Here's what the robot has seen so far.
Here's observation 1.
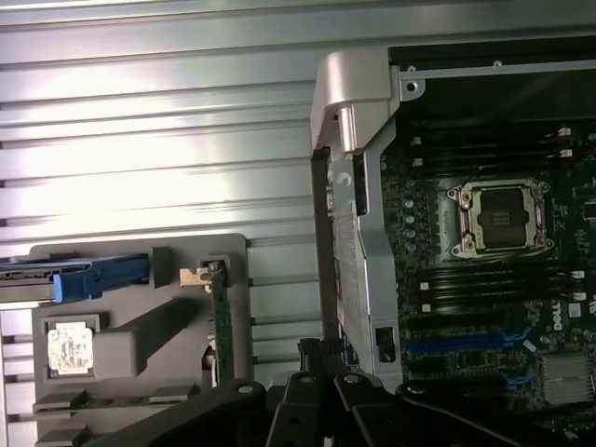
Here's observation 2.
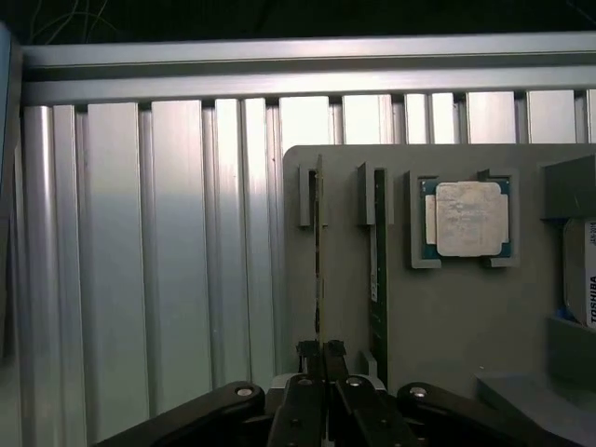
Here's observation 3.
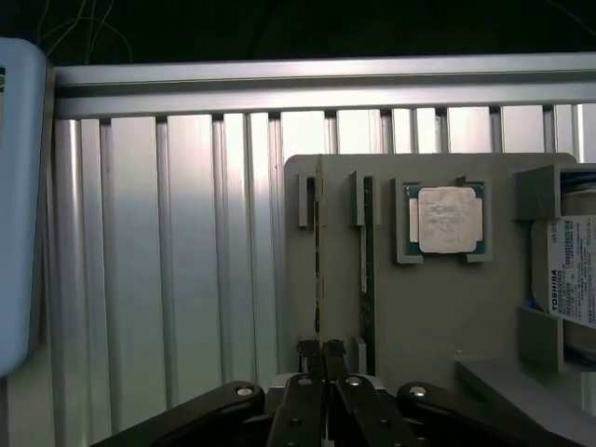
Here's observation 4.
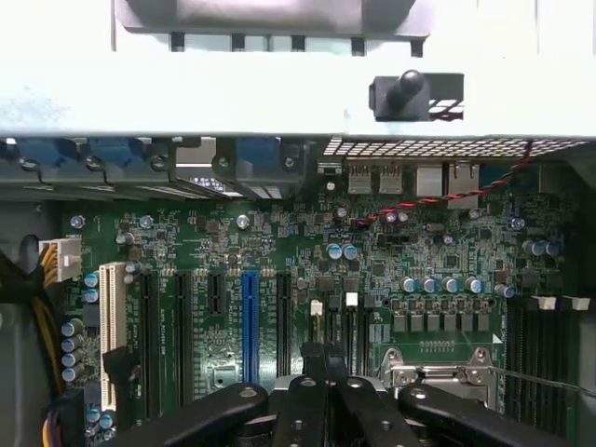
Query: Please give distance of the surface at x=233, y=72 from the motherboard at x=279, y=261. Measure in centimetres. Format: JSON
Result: {"answer_cm": 16.0}
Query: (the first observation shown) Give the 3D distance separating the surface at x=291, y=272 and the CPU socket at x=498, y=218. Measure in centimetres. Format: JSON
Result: {"answer_cm": 20.9}
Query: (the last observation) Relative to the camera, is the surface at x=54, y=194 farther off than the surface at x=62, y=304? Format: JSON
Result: {"answer": false}
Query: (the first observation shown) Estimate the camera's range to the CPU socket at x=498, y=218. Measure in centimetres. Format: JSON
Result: {"answer_cm": 35.4}
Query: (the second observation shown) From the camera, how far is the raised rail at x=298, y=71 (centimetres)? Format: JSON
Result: {"answer_cm": 23.3}
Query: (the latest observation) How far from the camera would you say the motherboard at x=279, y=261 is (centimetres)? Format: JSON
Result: {"answer_cm": 22.4}
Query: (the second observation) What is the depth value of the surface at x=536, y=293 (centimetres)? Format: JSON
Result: {"answer_cm": 22.4}
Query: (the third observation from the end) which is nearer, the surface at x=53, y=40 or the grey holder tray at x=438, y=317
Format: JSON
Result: {"answer": "grey holder tray at x=438, y=317"}
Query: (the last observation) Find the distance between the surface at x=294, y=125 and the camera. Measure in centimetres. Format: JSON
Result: {"answer_cm": 7.4}
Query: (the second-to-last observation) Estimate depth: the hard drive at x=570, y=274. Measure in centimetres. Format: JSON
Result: {"answer_cm": 21.3}
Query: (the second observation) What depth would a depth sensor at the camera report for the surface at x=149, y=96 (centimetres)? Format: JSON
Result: {"answer_cm": 23.0}
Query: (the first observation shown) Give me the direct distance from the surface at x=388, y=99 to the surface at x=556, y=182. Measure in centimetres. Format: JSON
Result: {"answer_cm": 25.5}
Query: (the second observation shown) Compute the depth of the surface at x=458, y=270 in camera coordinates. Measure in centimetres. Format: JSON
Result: {"answer_cm": 22.3}
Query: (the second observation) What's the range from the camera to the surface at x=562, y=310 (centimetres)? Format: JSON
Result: {"answer_cm": 22.1}
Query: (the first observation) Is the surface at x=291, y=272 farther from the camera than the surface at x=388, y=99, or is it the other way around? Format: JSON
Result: {"answer": "surface at x=291, y=272"}
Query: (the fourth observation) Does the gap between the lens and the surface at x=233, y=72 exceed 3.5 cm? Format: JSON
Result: {"answer": true}
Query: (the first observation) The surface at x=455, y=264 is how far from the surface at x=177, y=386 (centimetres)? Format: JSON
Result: {"answer_cm": 29.7}
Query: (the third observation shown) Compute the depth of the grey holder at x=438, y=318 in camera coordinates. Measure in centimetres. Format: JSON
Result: {"answer_cm": 25.3}
